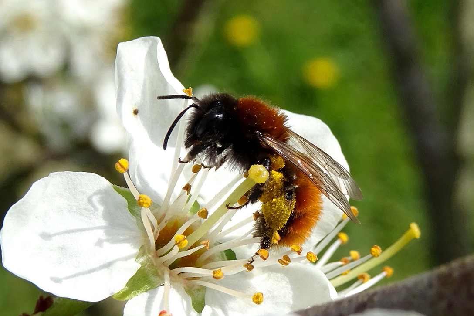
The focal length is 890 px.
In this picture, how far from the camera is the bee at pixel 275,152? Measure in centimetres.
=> Somewhere near 5.1 cm.
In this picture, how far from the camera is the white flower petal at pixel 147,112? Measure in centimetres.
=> Somewhere near 5.1 cm.
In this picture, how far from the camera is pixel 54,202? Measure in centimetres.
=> Somewhere near 4.6 cm.
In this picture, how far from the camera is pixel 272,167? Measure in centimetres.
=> Somewhere near 5.0 cm.
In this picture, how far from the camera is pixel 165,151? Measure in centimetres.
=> Somewhere near 5.2 cm.
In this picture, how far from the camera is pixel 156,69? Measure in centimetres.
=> Somewhere near 5.1 cm.
